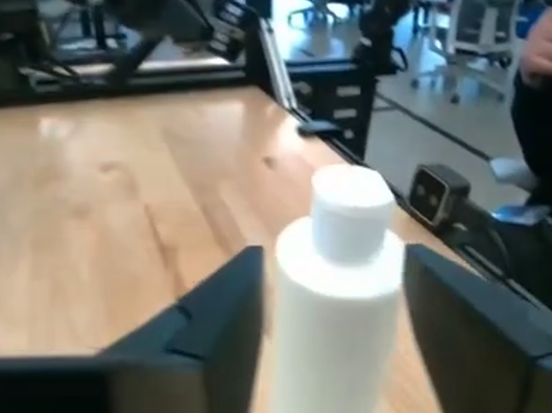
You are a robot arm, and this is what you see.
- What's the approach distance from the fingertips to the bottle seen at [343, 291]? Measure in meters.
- 0.023 meters
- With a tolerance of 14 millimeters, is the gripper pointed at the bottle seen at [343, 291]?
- nope
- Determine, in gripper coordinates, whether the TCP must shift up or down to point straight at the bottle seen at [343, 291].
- down
